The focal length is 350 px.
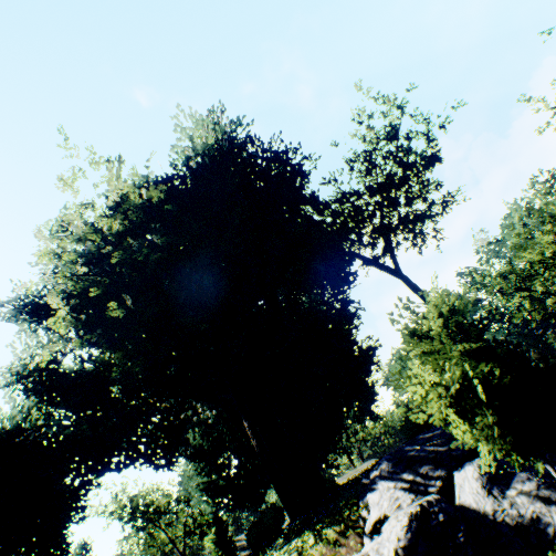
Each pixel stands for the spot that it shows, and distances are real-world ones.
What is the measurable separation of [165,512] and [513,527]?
58883 millimetres

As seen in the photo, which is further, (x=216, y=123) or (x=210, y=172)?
(x=216, y=123)

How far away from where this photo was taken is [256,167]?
79.2 feet

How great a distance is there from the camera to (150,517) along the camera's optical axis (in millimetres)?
48931

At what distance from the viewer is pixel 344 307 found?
31.1m

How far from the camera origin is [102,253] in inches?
1050

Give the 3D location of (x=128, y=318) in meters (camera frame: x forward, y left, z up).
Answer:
(24.36, 10.56, -2.82)

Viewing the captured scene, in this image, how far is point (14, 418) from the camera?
27751 mm

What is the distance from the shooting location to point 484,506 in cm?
837

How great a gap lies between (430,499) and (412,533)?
94cm

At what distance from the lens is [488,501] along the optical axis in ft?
27.6

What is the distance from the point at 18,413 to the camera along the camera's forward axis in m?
27.8

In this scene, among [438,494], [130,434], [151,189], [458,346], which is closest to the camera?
[458,346]

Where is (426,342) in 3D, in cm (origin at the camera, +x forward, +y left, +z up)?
(680, -276, -119)

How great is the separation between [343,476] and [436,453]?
44411 mm

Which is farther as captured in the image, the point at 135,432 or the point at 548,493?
the point at 135,432

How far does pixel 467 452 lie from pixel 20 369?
3018 centimetres

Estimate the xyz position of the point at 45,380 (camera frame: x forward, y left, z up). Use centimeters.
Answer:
(2497, 1703, -746)

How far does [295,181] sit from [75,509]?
30756mm

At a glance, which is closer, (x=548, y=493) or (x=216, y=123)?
(x=548, y=493)

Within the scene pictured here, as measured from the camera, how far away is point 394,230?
2242 centimetres

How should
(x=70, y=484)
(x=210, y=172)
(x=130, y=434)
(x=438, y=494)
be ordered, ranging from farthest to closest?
1. (x=70, y=484)
2. (x=130, y=434)
3. (x=210, y=172)
4. (x=438, y=494)

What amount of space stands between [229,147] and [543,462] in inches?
852
